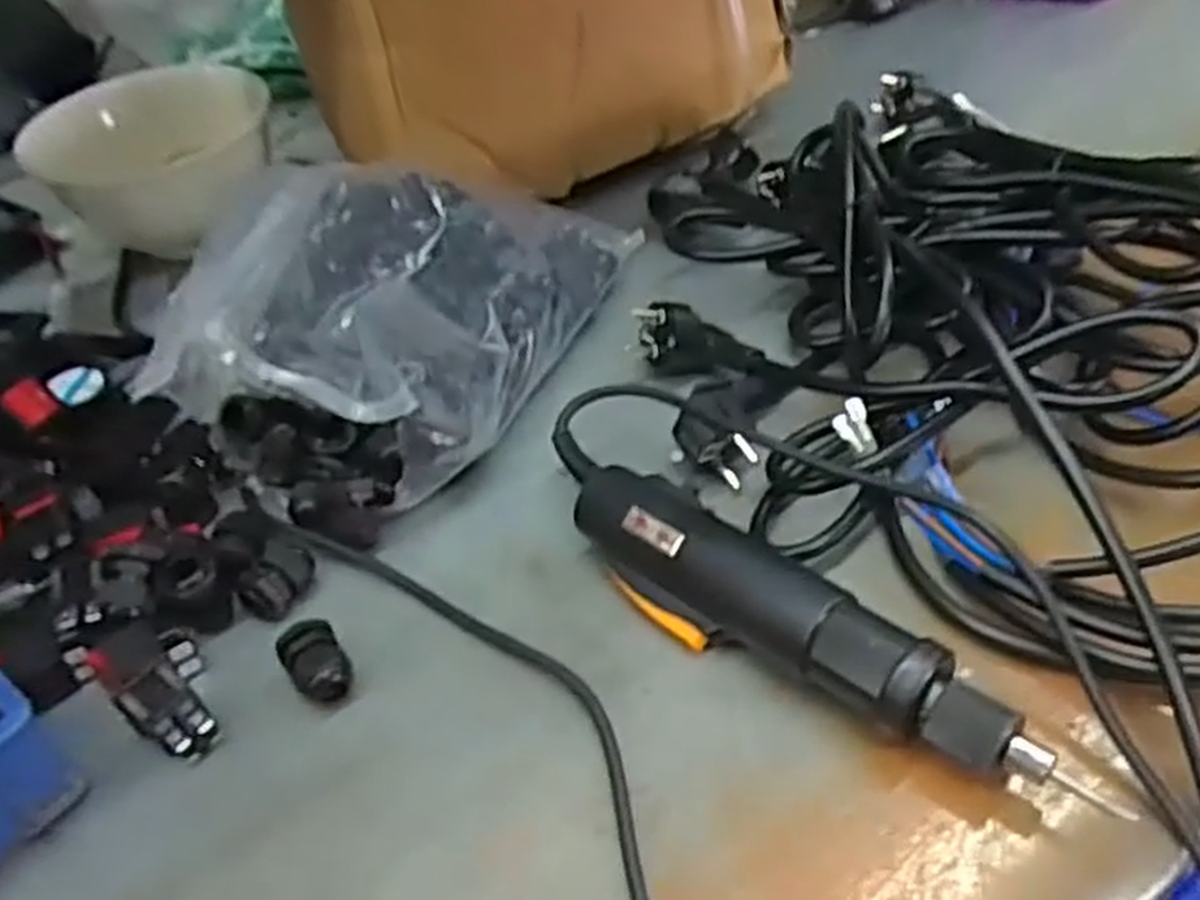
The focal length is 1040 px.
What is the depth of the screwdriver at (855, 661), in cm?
41.0
